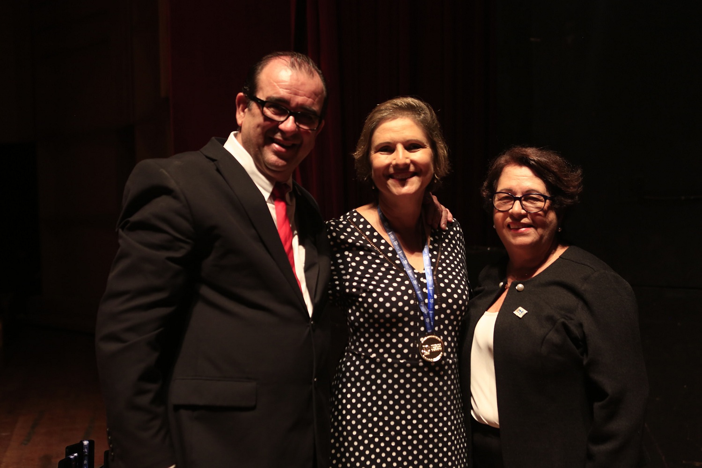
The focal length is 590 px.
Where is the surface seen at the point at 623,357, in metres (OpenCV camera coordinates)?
(0.78, 0.35, 1.69)

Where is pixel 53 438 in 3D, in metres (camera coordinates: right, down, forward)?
(-1.70, 1.17, 3.38)

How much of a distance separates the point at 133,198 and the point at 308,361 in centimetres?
60

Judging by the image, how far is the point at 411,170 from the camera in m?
1.98

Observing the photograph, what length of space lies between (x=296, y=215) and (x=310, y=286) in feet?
0.83

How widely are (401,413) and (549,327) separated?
53cm

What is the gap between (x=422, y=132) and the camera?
2.01 meters

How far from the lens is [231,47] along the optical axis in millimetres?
3361

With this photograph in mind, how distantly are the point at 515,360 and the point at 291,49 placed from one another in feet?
7.78

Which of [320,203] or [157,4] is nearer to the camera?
[320,203]

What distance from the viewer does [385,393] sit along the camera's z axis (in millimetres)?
1859

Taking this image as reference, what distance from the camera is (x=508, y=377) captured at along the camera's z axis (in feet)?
5.93

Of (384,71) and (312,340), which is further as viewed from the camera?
(384,71)

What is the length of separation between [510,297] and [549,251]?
215mm

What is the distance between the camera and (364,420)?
1862 mm

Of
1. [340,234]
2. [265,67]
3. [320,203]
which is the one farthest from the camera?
[320,203]

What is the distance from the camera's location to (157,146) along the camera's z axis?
190 inches

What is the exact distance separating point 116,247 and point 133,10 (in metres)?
2.26

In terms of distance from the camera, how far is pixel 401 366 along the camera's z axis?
187cm

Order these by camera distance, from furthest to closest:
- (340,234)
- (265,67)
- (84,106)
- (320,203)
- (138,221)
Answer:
(84,106)
(320,203)
(340,234)
(265,67)
(138,221)

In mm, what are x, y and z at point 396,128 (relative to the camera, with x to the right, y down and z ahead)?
(153, -357, 2010)

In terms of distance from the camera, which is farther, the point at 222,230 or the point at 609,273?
the point at 609,273

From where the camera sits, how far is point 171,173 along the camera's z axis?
1415mm
